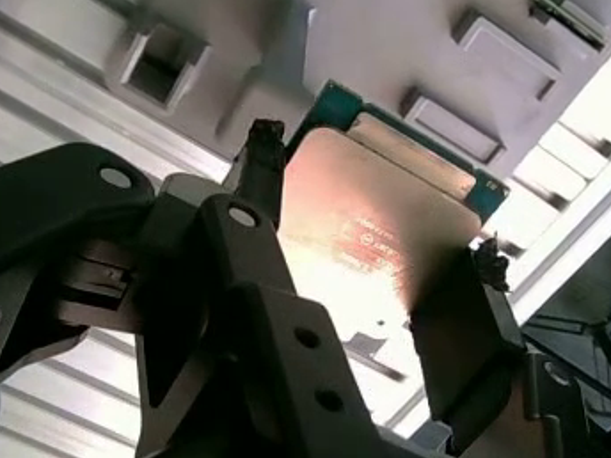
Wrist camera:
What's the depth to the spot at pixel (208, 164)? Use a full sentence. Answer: The camera is separated from the spot at pixel (208, 164) by 407 millimetres.
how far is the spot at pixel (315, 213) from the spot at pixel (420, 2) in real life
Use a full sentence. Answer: A string stretched from the spot at pixel (420, 2) to the spot at pixel (315, 213) would measure 244 millimetres.
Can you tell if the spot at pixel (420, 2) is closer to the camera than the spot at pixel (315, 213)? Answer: No
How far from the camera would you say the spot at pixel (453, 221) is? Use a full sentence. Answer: From the lens, the spot at pixel (453, 221) is about 145 millimetres away.
